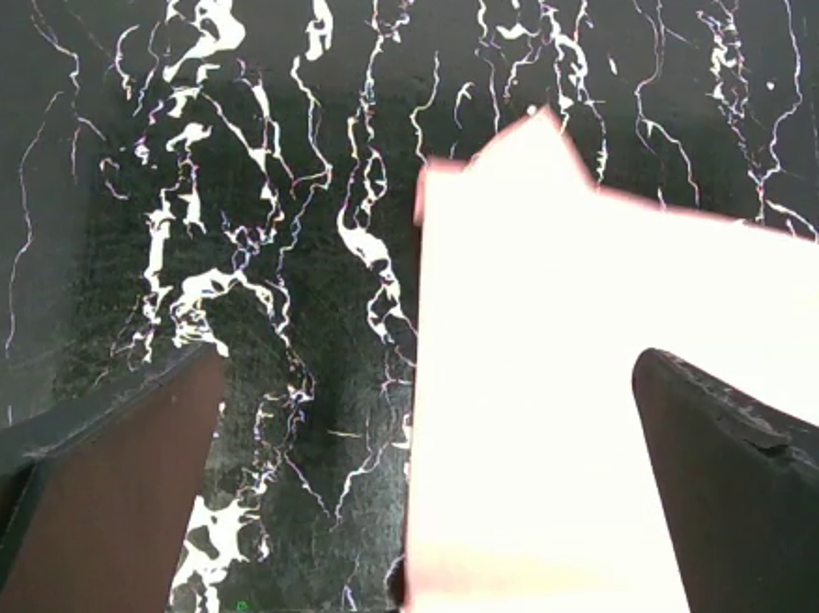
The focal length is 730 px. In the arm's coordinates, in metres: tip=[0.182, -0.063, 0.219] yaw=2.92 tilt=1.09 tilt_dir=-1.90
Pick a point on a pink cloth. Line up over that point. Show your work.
Pink cloth: pixel (543, 608)
Where the gripper would land: (347, 409)
Gap right in the image ≈ 0.097 m
Gap up in the image ≈ -0.094 m
Image right, in the arm's axes = (cos(yaw), sin(yaw)) = (cos(2.92), sin(2.92)) = (-0.976, 0.220)
Image up, in the arm's axes = (-sin(yaw), cos(yaw)) = (-0.220, -0.976)
Move = gap right × image right + gap up × image up = 0.097 × (-0.976, 0.220) + (-0.094) × (-0.220, -0.976) = (-0.074, 0.113) m
Target = tip + move = (0.182, -0.063) + (-0.074, 0.113) = (0.108, 0.050) m
Length of the move = √((-0.074)² + 0.113²) = 0.135 m
Lined up to begin with (within 0.02 m)? 0.135 ≥ 0.02, so no
